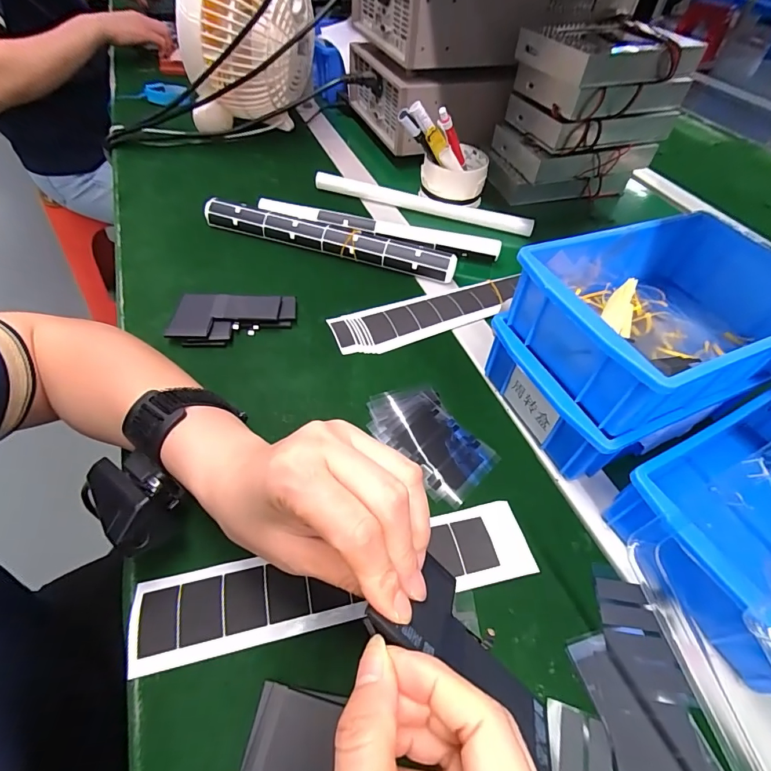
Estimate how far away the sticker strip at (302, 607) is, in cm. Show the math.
Edge pixels: (127, 635), (522, 531)
Physical size ≈ 26.0 cm
Apparent size = √((522 - 127)² + (635 - 531)²) = 408 px
Focal length ≈ 420 px
Depth = focal length × physical size / apparent size = 420 × 26.0 / 408 = 26.8 cm
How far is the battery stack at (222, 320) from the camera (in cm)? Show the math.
Edge pixels: (170, 319), (297, 319)
Physical size ≈ 12.0 cm
Apparent size = 297 - 170 = 127 px
Depth = focal length × physical size / apparent size = 420 × 12.0 / 127 = 39.7 cm
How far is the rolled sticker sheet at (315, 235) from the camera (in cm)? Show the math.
Edge pixels: (203, 209), (455, 270)
Physical size ≈ 29.4 cm
Apparent size = √((455 - 203)² + (270 - 209)²) = 259 px
Depth = focal length × physical size / apparent size = 420 × 29.4 / 259 = 47.7 cm
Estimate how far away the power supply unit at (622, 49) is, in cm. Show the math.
Edge pixels: (515, 59), (705, 45)
Physical size ≈ 23.8 cm
Apparent size = √((705 - 515)² + (59 - 45)²) = 191 px
Depth = focal length × physical size / apparent size = 420 × 23.8 / 191 = 52.3 cm
